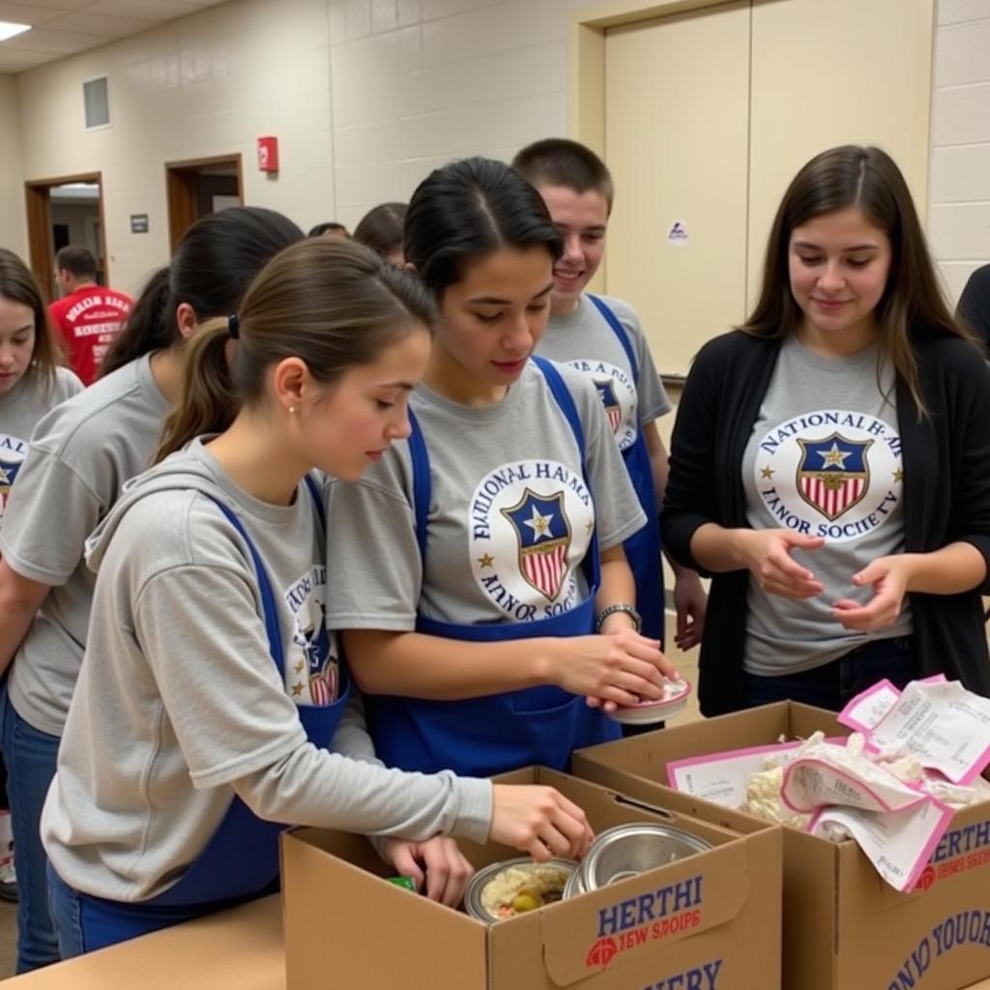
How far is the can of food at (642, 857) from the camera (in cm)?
105.6
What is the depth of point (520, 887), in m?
1.068
